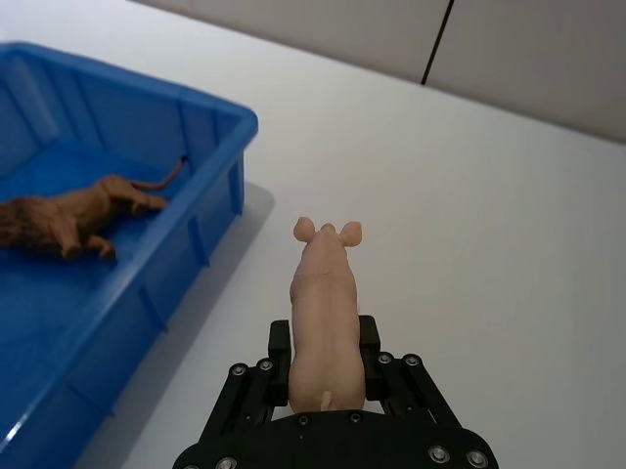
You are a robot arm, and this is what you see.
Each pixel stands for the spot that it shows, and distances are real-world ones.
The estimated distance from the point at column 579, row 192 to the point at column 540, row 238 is 7.8 centimeters.
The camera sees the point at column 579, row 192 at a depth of 32.9 centimeters.
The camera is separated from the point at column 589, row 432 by 20.6 centimeters.
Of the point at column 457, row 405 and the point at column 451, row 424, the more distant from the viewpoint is the point at column 457, row 405.
